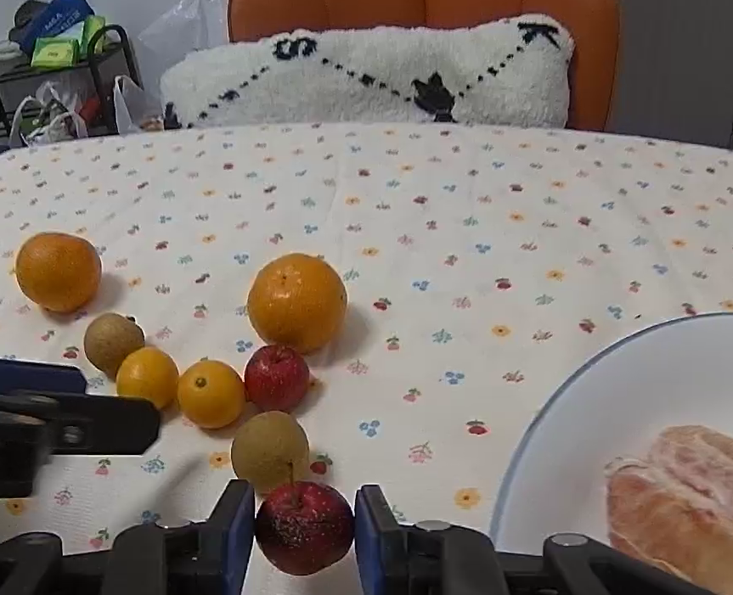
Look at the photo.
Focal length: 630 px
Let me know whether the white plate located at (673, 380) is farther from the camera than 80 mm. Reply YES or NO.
YES.
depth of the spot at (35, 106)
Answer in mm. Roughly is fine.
1728 mm.
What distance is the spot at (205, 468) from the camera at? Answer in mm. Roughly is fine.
216 mm.
